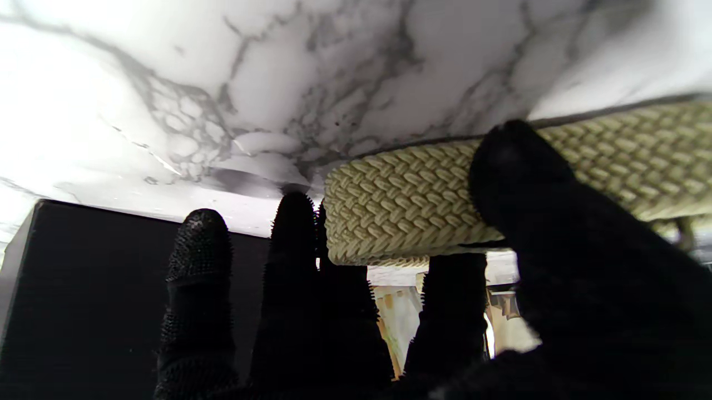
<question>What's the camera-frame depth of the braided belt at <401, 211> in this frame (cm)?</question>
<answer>8.8</answer>
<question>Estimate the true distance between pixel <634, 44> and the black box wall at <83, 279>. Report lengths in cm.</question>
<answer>21.3</answer>
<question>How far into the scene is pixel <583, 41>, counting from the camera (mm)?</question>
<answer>66</answer>
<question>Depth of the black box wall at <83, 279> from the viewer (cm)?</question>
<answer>13.9</answer>
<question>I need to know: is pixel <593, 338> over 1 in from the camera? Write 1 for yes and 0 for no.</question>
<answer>1</answer>
